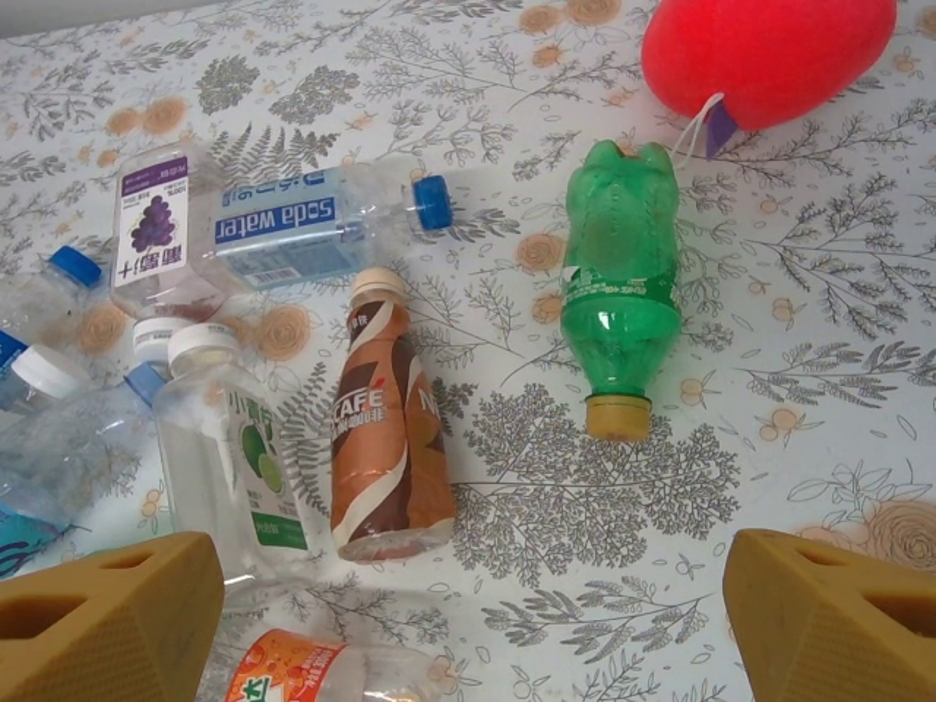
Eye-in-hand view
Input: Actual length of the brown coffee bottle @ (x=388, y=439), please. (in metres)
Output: ~0.163 m
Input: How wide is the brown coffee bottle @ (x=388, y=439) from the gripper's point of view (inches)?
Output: ~2.1 in
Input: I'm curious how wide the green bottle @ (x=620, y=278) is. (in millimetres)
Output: ~52 mm
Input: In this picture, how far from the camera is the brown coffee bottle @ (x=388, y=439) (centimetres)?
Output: ~27.5 cm
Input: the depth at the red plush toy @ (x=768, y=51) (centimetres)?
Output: ~28.8 cm
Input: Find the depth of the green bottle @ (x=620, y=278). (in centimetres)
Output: ~27.8 cm
